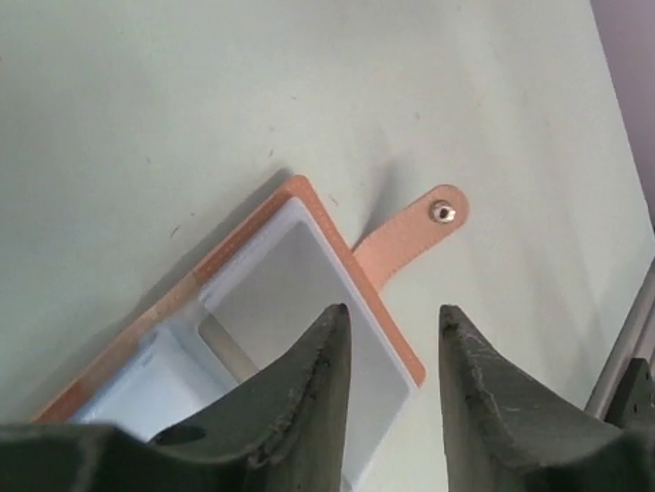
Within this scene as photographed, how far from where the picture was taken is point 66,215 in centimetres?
16.3

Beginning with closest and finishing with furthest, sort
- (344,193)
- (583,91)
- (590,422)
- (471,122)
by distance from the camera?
(590,422)
(344,193)
(471,122)
(583,91)

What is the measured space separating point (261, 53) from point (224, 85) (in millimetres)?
23

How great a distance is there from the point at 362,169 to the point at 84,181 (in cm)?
11.2

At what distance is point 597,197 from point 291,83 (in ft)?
0.998

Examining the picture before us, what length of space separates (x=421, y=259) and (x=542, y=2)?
0.809 feet

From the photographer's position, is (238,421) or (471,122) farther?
(471,122)

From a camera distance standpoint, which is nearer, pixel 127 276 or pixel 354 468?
pixel 127 276

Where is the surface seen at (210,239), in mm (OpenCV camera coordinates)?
(-36, -2, 192)

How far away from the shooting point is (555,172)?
0.384 m

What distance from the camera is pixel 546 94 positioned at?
388 millimetres

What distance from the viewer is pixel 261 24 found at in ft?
0.713

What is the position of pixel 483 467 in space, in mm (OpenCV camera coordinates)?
(18, 26, 68)

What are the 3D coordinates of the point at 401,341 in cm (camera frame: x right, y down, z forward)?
(3.1, 3.9, 24.6)

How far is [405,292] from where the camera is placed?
10.12 inches

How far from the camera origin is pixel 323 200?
9.01 inches

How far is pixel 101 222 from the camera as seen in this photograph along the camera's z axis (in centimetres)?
16.9

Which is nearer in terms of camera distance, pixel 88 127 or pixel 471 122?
pixel 88 127

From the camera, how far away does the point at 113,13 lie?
178 millimetres

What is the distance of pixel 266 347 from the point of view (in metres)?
0.190

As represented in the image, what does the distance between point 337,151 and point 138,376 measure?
0.114 m

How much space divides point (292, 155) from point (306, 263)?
0.137ft

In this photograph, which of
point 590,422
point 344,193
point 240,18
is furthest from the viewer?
point 344,193
